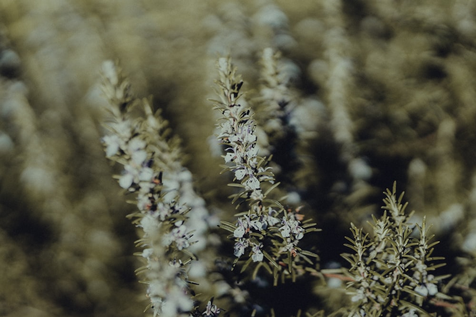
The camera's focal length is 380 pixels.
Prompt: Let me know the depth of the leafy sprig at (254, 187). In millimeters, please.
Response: About 218mm.

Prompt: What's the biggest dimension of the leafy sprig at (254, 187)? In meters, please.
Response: About 0.135m.

